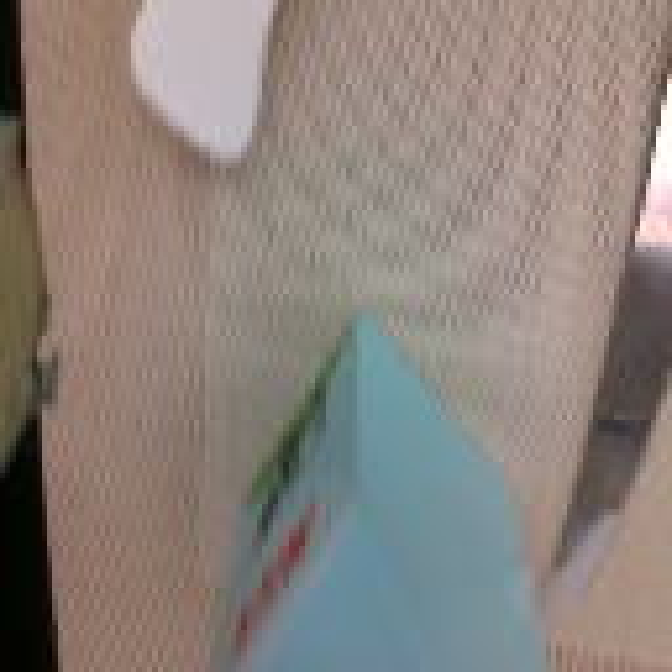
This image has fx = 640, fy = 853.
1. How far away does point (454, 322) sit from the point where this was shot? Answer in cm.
16.1 centimetres
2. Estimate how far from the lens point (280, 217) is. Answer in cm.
15.6 centimetres
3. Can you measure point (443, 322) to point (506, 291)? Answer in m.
0.016 metres
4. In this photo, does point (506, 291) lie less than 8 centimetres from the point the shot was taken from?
No
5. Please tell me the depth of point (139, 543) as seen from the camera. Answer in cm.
18.1 centimetres
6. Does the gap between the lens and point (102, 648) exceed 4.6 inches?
Yes
